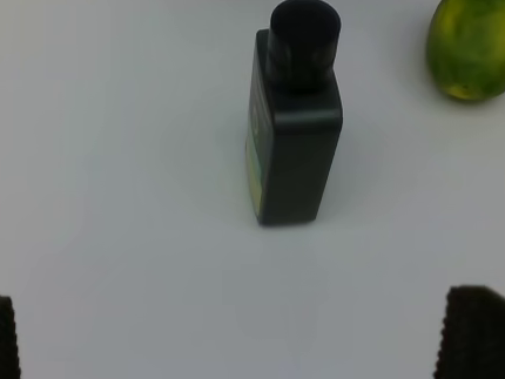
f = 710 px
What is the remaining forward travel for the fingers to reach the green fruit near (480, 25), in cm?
32.5 cm
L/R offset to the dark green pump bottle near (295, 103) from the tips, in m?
0.038 m to the right
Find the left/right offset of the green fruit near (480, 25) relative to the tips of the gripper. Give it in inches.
6.4 in to the right
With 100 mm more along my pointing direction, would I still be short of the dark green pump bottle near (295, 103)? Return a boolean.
true
